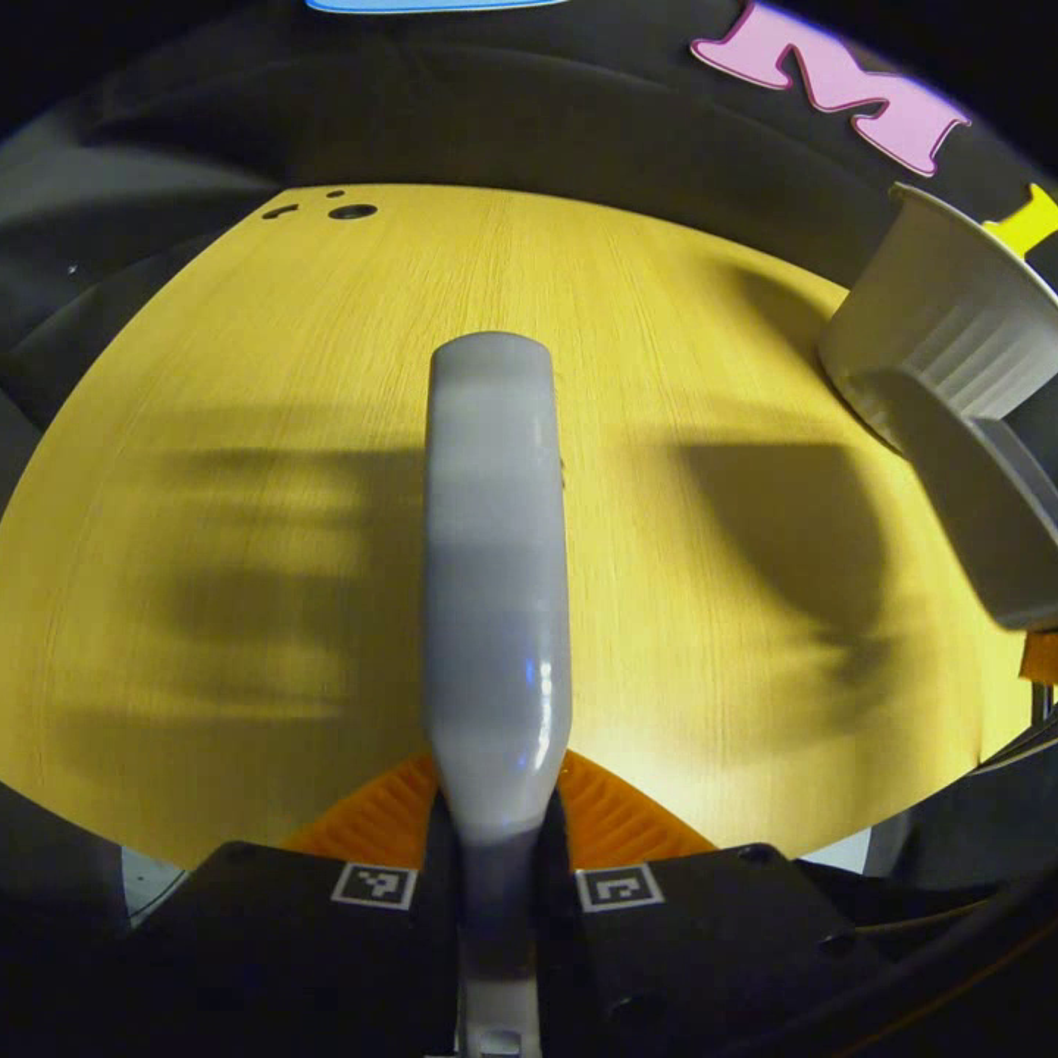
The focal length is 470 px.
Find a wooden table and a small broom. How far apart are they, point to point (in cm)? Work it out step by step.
Wooden table: at (224, 441), depth ≈ 21.3 cm
Small broom: at (497, 588), depth ≈ 10.9 cm
Gap in the image plane ≈ 16.2 cm
Depth gap = 21.3 − 10.9 = 10.4 cm
Distance = √(gap in the image plane² + depth gap²) = √(16.2² + 10.4²) = 19.3 cm
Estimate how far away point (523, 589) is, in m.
0.109
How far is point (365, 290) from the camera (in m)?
0.283
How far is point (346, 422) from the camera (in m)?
0.227
